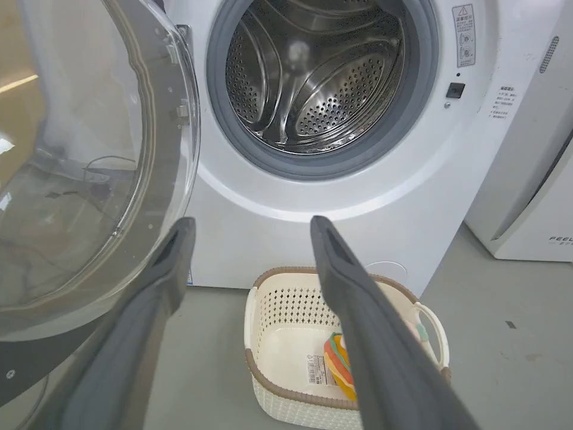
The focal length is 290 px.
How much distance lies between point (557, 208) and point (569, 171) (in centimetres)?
10.8

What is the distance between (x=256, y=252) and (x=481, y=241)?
744 millimetres

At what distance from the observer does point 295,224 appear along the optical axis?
56.8cm

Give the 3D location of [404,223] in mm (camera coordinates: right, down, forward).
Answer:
(220, 15, 572)

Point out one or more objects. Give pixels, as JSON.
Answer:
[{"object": "door", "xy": [59, 179]}]

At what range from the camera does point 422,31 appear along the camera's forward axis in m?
0.405

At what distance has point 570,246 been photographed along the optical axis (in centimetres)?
85.4

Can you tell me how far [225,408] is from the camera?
1.616 ft

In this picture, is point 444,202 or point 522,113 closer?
point 444,202

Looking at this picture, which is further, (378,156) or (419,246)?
(419,246)

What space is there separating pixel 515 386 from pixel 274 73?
2.841 ft

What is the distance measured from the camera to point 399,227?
0.578 meters

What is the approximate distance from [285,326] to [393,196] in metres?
0.341

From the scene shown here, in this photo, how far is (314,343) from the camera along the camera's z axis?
605mm

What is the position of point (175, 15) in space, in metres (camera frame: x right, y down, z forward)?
(-0.151, -0.273, 0.374)

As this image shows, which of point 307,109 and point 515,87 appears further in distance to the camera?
point 307,109

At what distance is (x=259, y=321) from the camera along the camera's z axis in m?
0.572

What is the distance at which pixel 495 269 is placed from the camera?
2.829 ft
